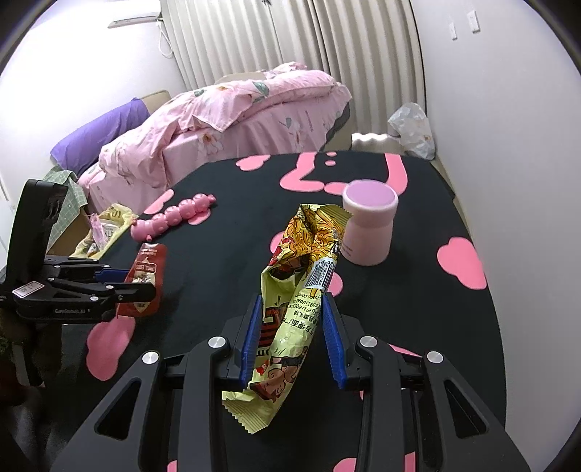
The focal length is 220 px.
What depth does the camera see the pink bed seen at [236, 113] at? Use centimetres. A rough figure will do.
approximately 48cm
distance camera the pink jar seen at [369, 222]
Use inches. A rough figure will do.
approximately 7in
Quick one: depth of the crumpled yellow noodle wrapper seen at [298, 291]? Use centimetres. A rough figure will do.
approximately 12cm
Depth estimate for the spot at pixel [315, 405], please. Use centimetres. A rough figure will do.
approximately 12cm
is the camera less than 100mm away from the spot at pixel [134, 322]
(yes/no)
no
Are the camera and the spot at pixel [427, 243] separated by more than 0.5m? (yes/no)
no
